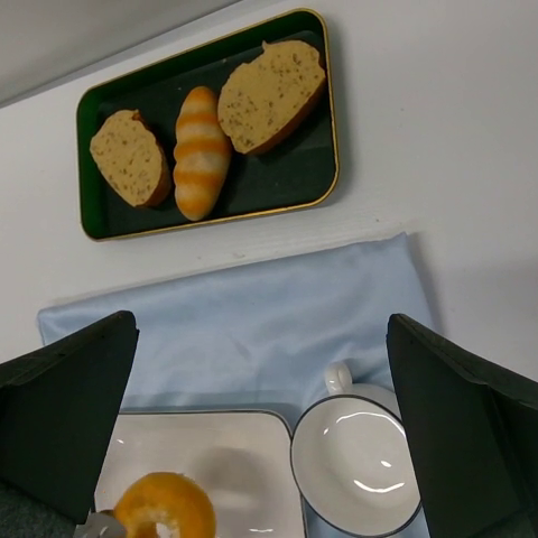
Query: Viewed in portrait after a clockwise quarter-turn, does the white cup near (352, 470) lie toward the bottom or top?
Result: bottom
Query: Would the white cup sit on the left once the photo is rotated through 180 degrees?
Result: yes
